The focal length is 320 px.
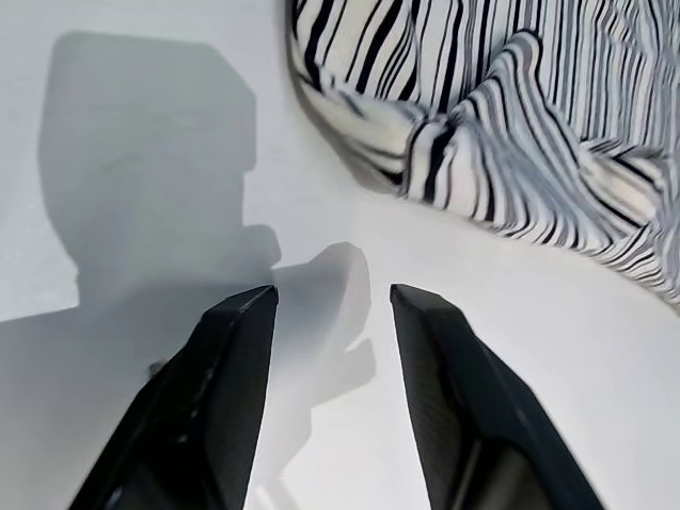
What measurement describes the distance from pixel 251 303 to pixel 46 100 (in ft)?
0.23

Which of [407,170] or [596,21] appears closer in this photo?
[407,170]

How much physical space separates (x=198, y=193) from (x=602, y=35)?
25.4 centimetres

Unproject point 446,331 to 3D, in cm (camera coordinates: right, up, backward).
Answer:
(2.3, -1.6, -6.8)

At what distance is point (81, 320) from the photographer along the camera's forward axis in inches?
3.20

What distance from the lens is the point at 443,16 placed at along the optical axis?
0.14 meters

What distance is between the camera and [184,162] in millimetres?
95

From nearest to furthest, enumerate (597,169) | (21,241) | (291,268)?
(21,241) < (291,268) < (597,169)

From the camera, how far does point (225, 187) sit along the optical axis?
0.329 ft

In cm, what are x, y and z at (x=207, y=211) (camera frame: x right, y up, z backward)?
(-4.0, 1.3, -9.8)

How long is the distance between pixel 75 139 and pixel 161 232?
29 millimetres

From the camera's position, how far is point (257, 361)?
0.08m

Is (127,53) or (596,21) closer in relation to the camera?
(127,53)

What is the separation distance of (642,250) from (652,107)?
113 millimetres

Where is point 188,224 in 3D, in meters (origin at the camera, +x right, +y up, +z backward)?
(-0.044, 0.009, -0.095)

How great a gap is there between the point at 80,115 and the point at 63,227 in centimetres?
2.8

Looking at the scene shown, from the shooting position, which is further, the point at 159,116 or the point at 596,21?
the point at 596,21

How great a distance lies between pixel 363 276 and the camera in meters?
0.12

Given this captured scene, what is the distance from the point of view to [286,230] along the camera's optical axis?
0.361 feet

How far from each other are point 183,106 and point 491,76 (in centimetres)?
12.7

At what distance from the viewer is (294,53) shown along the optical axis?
0.11 metres

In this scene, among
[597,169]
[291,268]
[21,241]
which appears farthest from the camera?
[597,169]

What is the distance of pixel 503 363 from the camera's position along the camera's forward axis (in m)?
0.06
